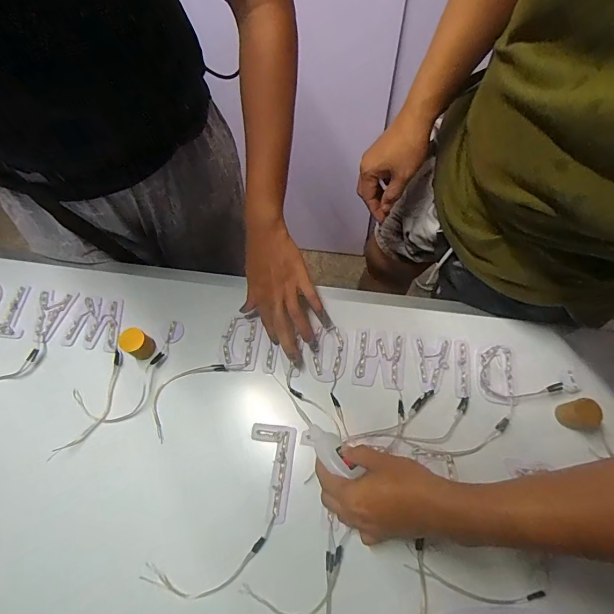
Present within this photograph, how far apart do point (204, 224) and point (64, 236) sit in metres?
0.201

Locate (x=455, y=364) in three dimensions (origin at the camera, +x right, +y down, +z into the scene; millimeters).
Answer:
(203, 79, 521)

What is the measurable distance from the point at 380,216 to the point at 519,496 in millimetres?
391

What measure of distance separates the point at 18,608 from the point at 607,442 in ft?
2.321

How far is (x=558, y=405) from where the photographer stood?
49.9 cm

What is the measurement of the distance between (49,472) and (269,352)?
0.309m

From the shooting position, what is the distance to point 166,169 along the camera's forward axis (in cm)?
50.5

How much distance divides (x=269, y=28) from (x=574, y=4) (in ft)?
0.897

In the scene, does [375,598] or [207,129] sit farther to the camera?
[207,129]

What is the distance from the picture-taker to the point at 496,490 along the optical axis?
0.333m

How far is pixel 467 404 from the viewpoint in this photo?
0.499m

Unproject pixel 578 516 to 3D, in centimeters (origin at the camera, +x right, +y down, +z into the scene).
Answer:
(21.1, 16.3, 29.7)

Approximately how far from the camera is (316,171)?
4.360 ft

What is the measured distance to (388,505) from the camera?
36.1cm

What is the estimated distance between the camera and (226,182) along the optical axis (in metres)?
0.611

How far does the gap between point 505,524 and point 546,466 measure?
207mm

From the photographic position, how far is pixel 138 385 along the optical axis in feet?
1.716

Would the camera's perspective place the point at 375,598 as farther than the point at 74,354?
No

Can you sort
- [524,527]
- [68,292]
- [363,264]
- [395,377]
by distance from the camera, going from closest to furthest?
[524,527]
[395,377]
[68,292]
[363,264]

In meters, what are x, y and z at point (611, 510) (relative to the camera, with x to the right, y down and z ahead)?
(0.230, 0.154, 0.288)

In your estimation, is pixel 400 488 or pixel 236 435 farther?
pixel 236 435

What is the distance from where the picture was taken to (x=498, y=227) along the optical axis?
0.435 meters

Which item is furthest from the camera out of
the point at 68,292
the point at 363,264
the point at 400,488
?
the point at 363,264
